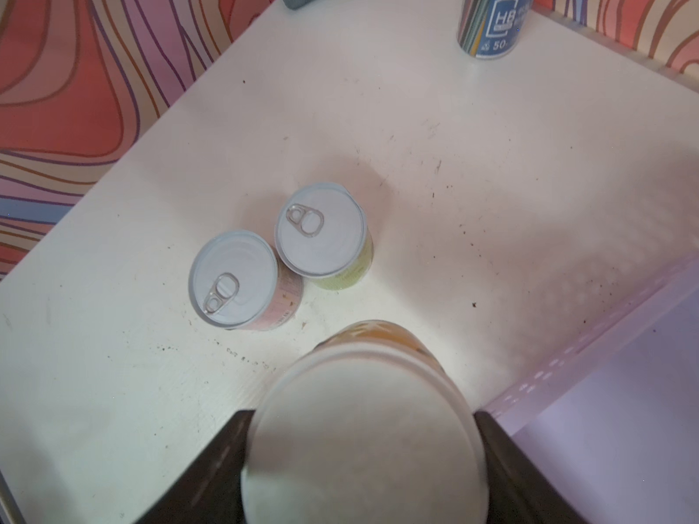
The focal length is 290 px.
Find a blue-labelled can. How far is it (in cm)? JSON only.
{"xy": [491, 18], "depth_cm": 28.9}
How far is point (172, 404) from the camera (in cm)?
27.4
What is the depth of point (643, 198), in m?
0.272
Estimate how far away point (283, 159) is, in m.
0.325
